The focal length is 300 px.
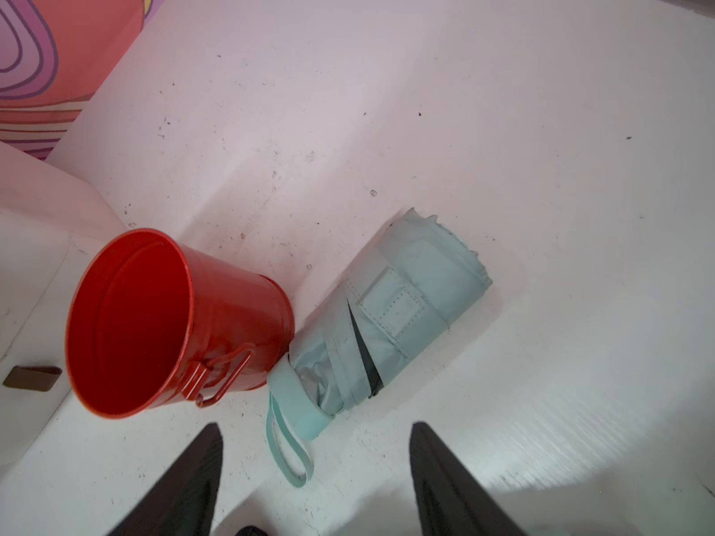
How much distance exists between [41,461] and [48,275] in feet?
0.709

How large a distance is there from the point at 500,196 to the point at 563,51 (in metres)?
0.112

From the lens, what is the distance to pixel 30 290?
0.217 metres

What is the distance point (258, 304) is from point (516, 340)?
172 mm

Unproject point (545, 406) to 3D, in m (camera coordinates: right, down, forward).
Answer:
(0.110, 0.077, 0.196)

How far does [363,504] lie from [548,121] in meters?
0.280

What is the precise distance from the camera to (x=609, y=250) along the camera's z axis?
20.6 centimetres

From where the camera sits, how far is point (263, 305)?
0.210 meters

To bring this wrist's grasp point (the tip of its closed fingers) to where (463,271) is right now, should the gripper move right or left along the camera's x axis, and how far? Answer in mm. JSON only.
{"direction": "right", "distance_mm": 74}

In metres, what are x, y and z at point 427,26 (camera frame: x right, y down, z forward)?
(0.060, -0.200, 0.277)

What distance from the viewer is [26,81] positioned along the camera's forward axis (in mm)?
369

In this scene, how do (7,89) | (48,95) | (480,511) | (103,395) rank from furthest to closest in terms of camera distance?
(48,95)
(7,89)
(103,395)
(480,511)

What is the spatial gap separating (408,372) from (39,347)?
1.086ft

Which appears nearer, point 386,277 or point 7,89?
point 386,277

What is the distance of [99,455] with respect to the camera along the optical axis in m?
0.267

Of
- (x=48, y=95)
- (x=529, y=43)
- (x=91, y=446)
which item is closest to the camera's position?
(x=529, y=43)

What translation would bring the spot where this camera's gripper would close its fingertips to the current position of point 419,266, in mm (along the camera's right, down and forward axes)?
(49, -51, 98)

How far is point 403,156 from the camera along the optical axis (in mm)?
254

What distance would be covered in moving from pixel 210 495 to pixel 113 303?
161mm

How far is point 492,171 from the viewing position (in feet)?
0.768

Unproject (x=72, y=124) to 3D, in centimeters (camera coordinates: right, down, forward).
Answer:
(-43.9, -20.6, 40.7)

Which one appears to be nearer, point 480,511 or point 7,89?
point 480,511

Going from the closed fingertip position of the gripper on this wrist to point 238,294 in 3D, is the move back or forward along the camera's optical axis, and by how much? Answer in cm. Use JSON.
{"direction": "forward", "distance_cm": 9.3}

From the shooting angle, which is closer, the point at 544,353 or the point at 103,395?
the point at 103,395

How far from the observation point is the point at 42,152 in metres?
0.423

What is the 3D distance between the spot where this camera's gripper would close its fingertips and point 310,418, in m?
0.115

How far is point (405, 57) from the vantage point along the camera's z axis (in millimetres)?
275
